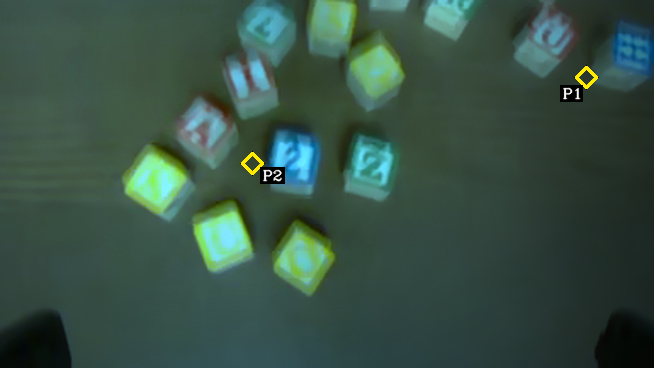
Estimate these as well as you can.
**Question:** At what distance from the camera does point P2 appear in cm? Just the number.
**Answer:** 39.3

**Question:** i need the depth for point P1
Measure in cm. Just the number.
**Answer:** 41.9

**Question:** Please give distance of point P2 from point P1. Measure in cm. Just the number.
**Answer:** 26.4

